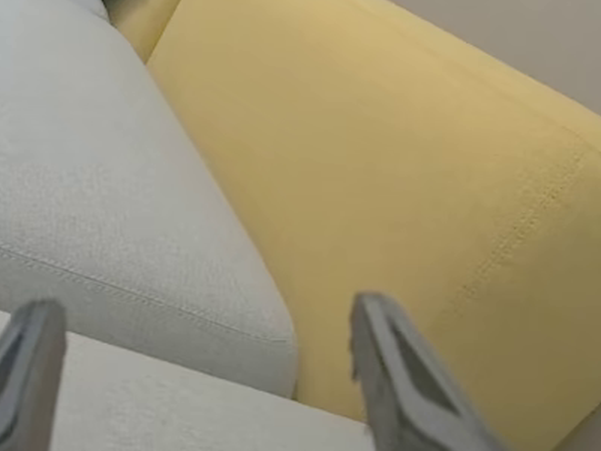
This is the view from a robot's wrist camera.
Question: Pixel [552, 429] or pixel [270, 11]: which one is farther away from the camera?
A: pixel [552, 429]
B: pixel [270, 11]
Answer: B: pixel [270, 11]

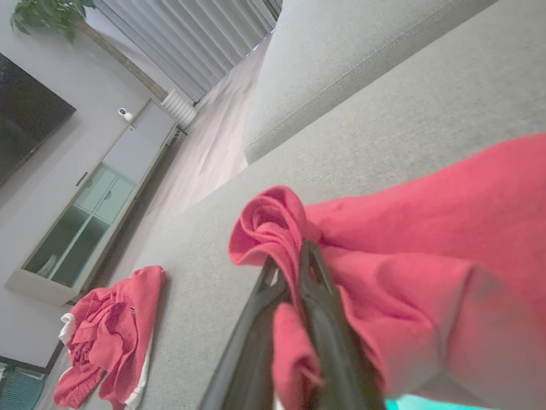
Question: Pixel [29, 189] or pixel [504, 74]: which one is farther away from the camera?
A: pixel [504, 74]
B: pixel [29, 189]
Answer: B: pixel [29, 189]

